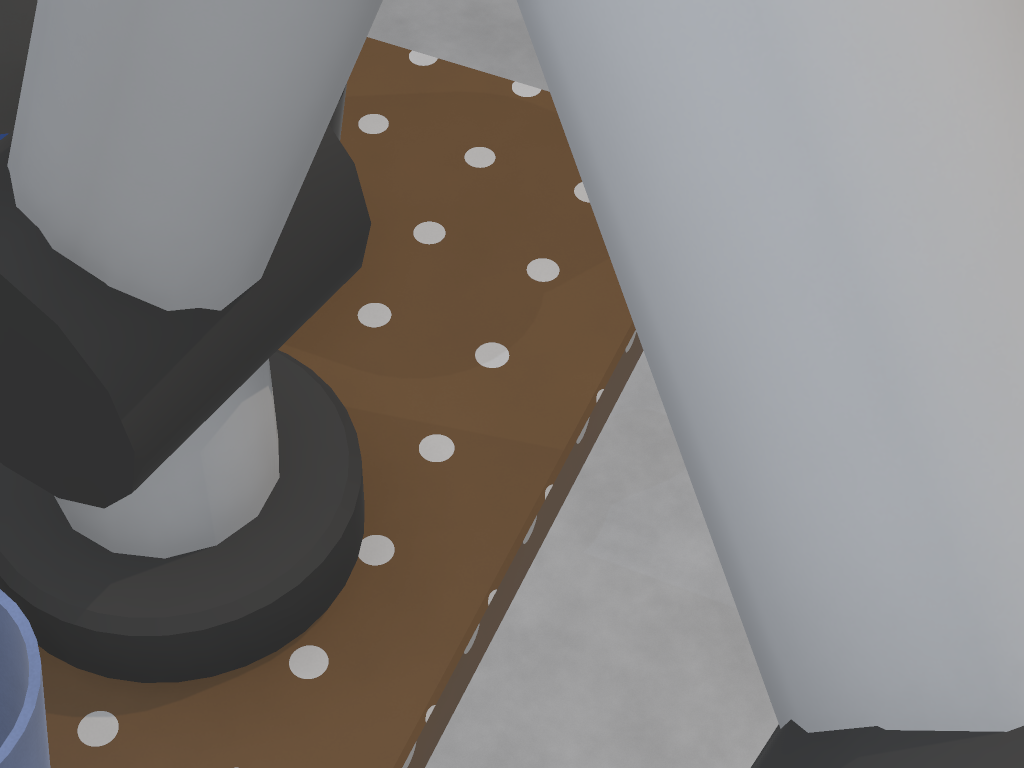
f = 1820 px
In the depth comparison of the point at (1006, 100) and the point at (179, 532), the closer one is the point at (1006, 100).
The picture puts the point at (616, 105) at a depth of 0.251 m.
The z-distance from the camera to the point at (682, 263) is 0.253 m.
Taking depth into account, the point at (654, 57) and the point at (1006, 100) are 0.047 m apart.
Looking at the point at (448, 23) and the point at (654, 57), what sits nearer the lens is the point at (654, 57).
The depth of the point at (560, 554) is 1.466 m.
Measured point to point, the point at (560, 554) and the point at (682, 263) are 1.223 m apart.
